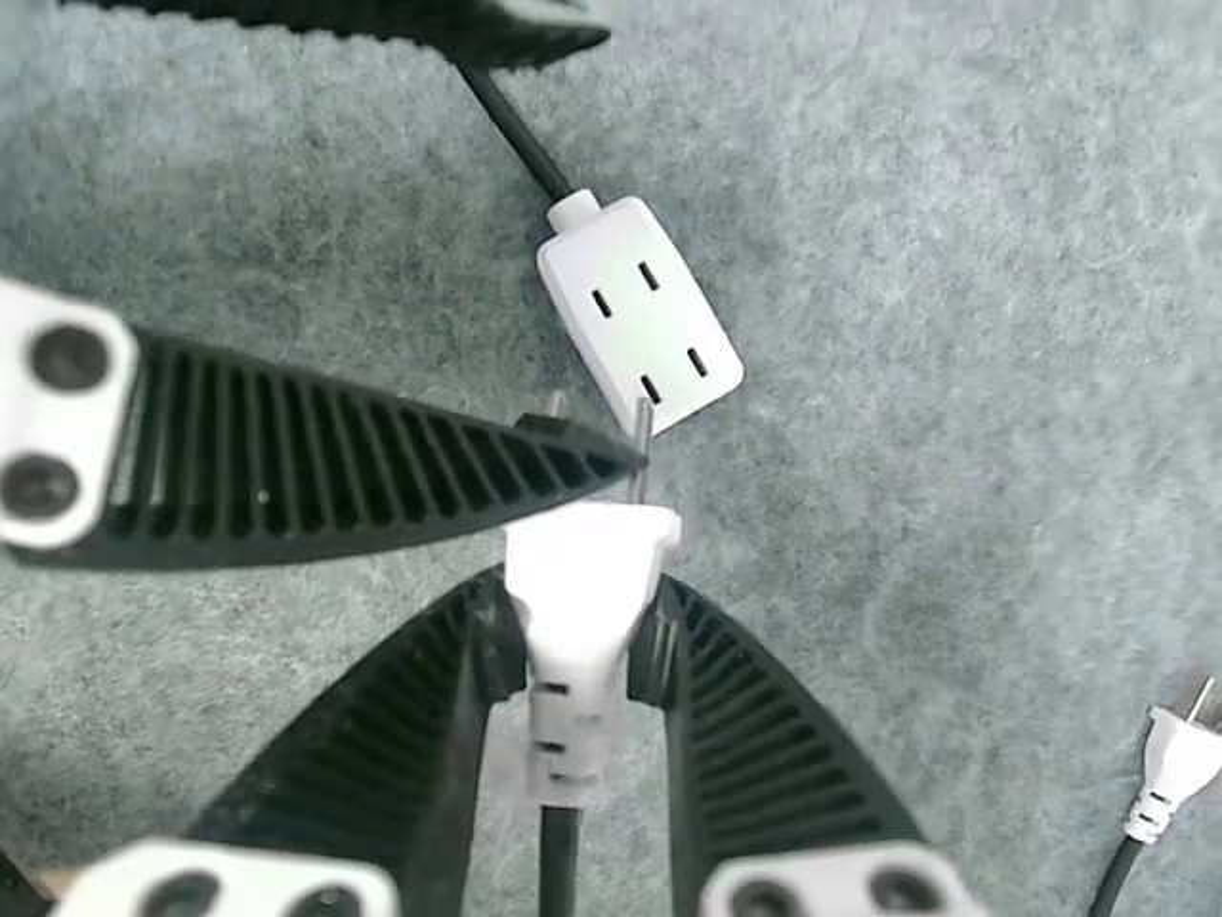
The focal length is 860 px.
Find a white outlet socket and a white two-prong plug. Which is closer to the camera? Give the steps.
White outlet socket: at (636, 329), depth ≈ 20.0 cm
White two-prong plug: at (579, 570), depth ≈ 12.5 cm
Compare the depths: 12.5 < 20.0
Answer: white two-prong plug
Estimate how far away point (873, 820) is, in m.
0.085
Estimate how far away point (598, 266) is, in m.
0.200
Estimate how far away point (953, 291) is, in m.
0.232
